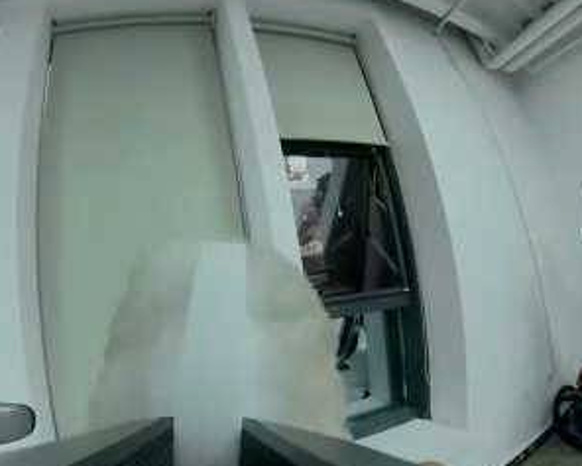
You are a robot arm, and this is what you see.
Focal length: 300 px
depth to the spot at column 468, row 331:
4.1 ft
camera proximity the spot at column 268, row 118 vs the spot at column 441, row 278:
the spot at column 268, row 118
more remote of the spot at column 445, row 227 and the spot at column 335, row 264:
the spot at column 335, row 264
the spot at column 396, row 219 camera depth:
5.2 ft
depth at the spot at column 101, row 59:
3.7 ft
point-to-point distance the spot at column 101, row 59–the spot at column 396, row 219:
5.3 ft
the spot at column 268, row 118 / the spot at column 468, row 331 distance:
4.0 ft
